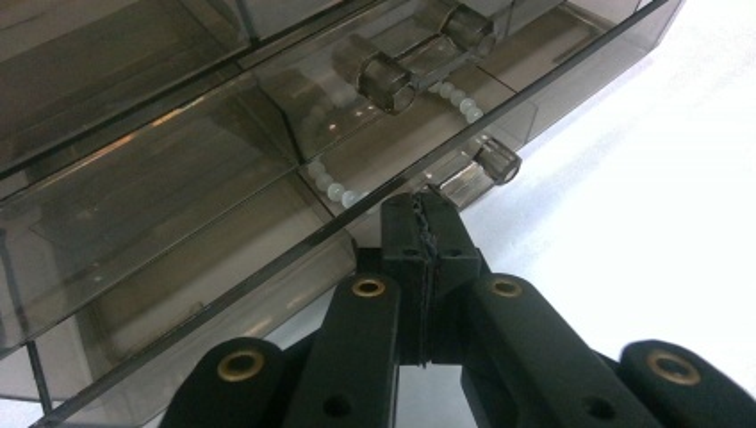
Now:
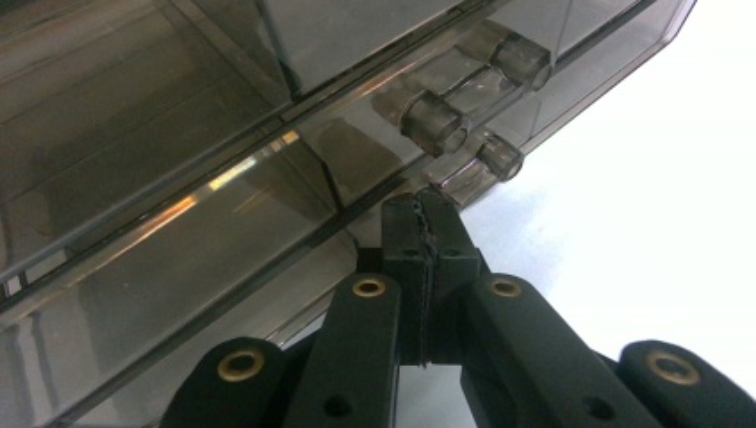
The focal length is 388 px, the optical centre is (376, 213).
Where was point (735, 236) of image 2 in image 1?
[666, 205]
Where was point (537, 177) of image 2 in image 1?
hidden
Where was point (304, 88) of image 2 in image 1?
[260, 32]
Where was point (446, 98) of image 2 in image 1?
[399, 61]
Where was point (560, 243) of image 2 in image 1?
[512, 209]
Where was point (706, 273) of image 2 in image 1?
[639, 237]
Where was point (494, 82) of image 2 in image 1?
[443, 48]
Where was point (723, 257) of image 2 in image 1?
[654, 223]
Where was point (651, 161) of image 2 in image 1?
[599, 138]
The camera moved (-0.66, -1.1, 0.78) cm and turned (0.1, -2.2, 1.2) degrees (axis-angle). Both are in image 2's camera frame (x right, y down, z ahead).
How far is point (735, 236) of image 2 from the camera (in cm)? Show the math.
In image 1: (666, 205)
Lens distortion: small
Without the rotation = (666, 205) rotated by (-0.1, 2.2, -1.2) degrees = (690, 199)
Parallax in x = 690 - 735 = -45 px
Pixels from centre = 690 - 376 = 314 px
Depth = (focal length * move right - pixels from centre * move ahead) / parallax = (388 * (-0.66) - 314 * 0.78) / (-45) = (-256.08 - 244.92) / (-45) = -501 / (-45) = 11.1 cm
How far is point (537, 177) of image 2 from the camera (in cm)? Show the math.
In image 1: hidden, so can't triangulate
Depth ~ 12.8 cm
